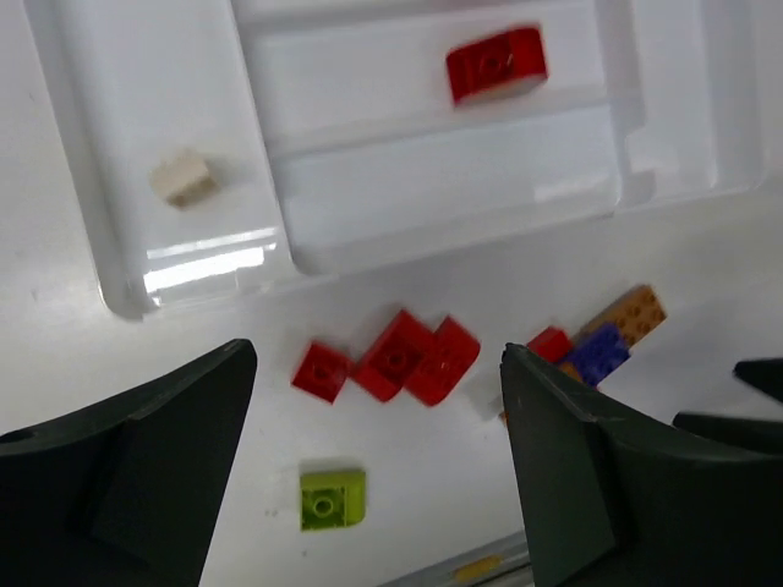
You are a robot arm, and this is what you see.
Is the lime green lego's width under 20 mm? No
